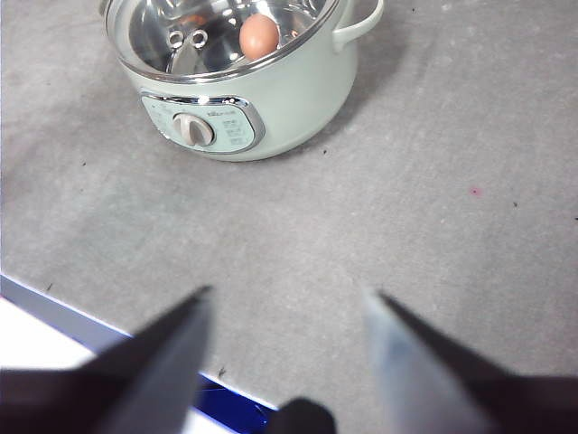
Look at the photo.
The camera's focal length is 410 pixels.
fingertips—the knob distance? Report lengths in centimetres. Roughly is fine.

~28 cm

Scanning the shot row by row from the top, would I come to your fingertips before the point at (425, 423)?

yes

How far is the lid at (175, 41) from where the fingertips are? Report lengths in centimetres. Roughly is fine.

~41 cm

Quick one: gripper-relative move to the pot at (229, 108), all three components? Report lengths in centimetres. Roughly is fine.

left by 6 cm, then up by 3 cm, then forward by 25 cm

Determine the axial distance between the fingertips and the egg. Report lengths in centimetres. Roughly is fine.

~35 cm

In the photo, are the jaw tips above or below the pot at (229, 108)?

below

